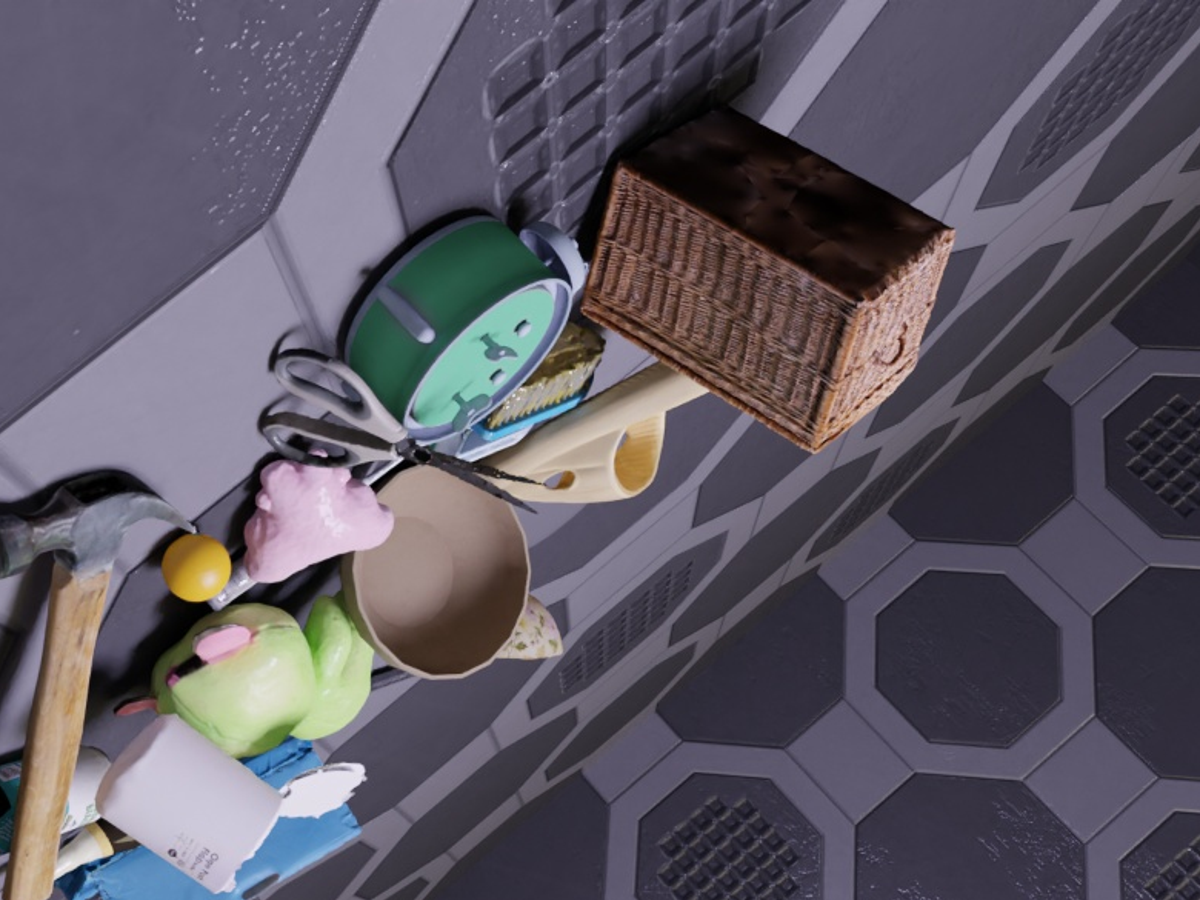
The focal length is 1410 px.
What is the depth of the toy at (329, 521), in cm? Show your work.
Edges: (246, 522), (395, 521)
True size across the line of sight ≈ 9.1 cm
Apparent size = √((395 - 246)² + (522 - 521)²) = 149 px
Depth = focal length × true size / apparent size = 1410 × 9.1 / 149 = 86.1 cm
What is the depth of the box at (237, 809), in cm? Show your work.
Edges: (97, 804), (364, 775)
True size across the line of sight ≈ 17.3 cm
Apparent size = √((364 - 97)² + (804 - 775)²) = 269 px
Depth = focal length × true size / apparent size = 1410 × 17.3 / 269 = 90.7 cm
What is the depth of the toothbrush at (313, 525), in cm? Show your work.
Edges: (212, 598), (393, 529)
True size across the line of sight ≈ 12.5 cm
Apparent size = √((393 - 212)² + (598 - 529)²) = 194 px
Depth = focal length × true size / apparent size = 1410 × 12.5 / 194 = 90.9 cm
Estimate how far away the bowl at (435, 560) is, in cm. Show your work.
Edges: (431, 466), (431, 679)
True size across the line of sight ≈ 15.1 cm
Apparent size = 679 - 466 = 213 px
Depth = focal length × true size / apparent size = 1410 × 15.1 / 213 = 100.0 cm
